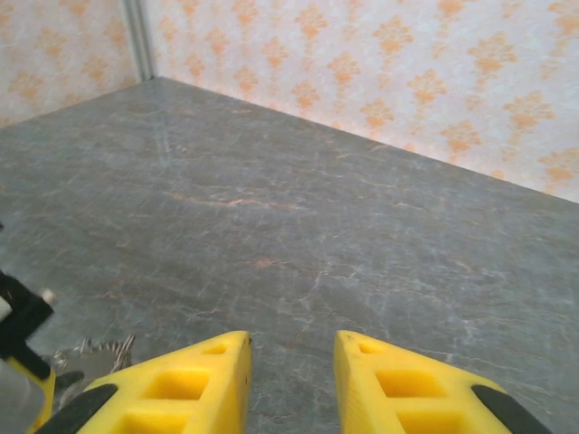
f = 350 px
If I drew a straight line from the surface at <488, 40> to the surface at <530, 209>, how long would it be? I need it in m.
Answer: About 0.236 meters, straight-line.
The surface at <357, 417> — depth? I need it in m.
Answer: Around 0.067 meters.
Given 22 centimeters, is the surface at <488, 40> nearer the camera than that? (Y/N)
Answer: N
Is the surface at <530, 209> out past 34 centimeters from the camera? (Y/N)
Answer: Y
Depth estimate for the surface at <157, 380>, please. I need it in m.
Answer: Roughly 0.069 meters.
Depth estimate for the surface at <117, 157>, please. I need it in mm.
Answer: 530 millimeters.
